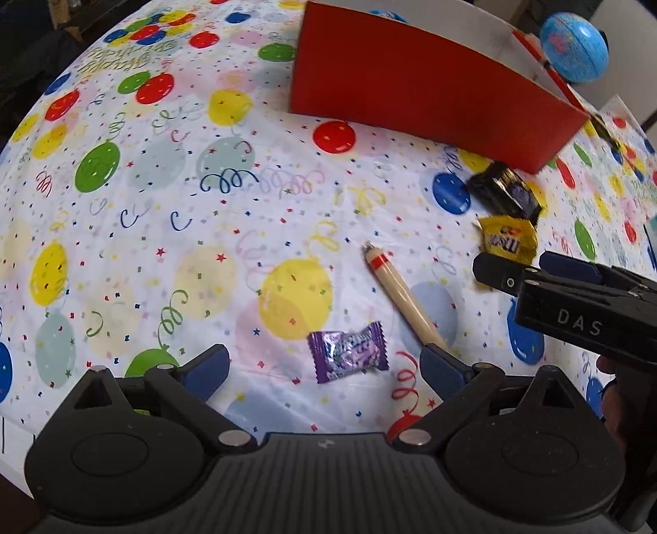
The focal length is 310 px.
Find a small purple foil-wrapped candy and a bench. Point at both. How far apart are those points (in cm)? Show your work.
Small purple foil-wrapped candy: pixel (348, 352), depth ≈ 16.8 cm
Bench: pixel (122, 205), depth ≈ 18.1 cm
Gap in the image plane ≈ 18.2 cm
Depth gap = 18.1 − 16.8 = 1.3 cm
Distance = √(gap in the image plane² + depth gap²) = √(18.2² + 1.3²) = 18.2 cm
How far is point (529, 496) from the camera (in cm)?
3.5
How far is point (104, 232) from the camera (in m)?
0.171
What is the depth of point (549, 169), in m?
0.293
